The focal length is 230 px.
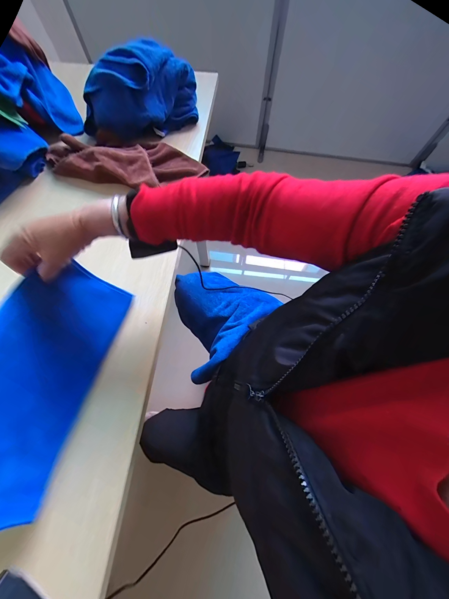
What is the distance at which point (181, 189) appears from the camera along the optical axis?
275mm

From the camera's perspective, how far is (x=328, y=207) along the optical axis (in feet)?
0.726

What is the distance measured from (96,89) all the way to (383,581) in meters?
0.857

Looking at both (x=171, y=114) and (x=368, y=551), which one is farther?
(x=171, y=114)

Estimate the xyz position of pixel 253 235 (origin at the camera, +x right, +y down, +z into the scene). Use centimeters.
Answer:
(3.7, -8.2, 28.7)

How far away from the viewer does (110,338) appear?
16.43 inches

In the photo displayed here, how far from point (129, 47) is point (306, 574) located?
902 millimetres

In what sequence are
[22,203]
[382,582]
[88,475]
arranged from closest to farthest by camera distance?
[382,582]
[88,475]
[22,203]

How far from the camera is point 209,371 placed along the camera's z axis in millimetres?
531

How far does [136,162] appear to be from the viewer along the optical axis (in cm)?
53.8

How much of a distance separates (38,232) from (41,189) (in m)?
0.407

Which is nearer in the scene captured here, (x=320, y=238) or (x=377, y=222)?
(x=377, y=222)

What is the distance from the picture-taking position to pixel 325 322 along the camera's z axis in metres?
0.195

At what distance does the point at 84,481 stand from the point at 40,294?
281 mm

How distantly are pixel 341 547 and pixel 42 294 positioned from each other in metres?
0.426

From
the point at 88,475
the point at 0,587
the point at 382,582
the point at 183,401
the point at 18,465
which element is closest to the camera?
the point at 382,582

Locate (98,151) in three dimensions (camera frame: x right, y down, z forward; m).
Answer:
(-0.297, -0.349, 0.532)

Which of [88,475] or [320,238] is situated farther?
[88,475]

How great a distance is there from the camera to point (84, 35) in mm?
1556

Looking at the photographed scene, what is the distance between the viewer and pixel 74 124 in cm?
64.2

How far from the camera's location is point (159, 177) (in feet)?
1.791

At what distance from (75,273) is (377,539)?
449 millimetres

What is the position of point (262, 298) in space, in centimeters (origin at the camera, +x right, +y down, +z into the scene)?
(9.6, -0.1, 57.7)
